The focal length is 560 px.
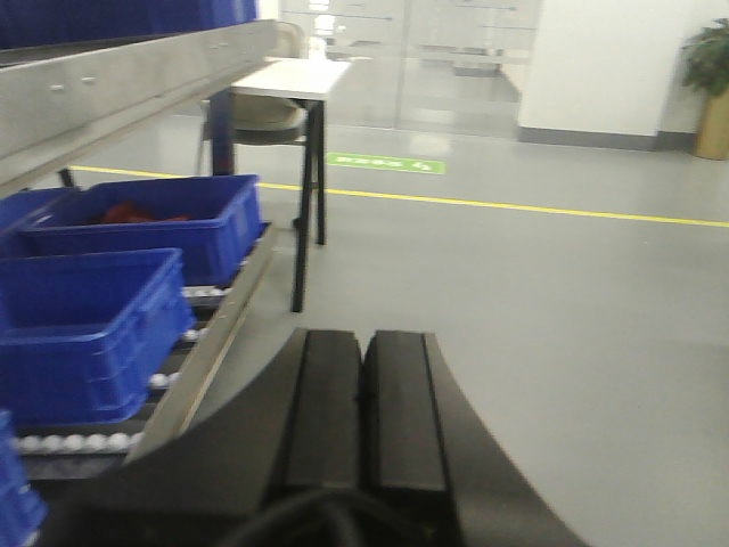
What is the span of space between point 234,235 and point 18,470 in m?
0.744

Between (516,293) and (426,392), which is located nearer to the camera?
(426,392)

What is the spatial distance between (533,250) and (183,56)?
190.7 cm

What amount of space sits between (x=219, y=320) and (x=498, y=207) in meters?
2.082

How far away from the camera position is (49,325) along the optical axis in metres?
1.163

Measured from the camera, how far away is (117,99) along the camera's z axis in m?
0.710

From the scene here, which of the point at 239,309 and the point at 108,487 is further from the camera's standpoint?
the point at 239,309

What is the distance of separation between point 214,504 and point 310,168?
1.798 meters

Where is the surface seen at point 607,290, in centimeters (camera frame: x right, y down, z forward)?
(96.0, 16.4, 214.7)

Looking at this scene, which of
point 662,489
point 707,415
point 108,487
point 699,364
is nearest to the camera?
point 108,487

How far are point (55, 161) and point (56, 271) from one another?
0.645m

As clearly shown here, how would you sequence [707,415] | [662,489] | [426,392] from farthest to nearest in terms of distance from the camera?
[707,415]
[662,489]
[426,392]

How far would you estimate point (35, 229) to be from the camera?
124.0cm

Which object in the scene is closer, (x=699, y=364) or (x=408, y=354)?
(x=408, y=354)

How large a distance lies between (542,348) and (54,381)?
1.393 metres

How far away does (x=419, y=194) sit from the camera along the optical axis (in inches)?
122.83

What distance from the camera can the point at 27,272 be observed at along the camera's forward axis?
3.686 feet

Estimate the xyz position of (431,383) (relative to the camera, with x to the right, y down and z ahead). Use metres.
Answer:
(0.015, 0.026, 0.108)

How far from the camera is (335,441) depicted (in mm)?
91

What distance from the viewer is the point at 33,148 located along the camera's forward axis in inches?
20.30

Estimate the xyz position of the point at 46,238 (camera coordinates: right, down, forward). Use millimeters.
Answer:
(-677, -18, 1247)

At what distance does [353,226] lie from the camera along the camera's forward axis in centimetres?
265.5

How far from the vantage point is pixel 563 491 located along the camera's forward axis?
4.137ft
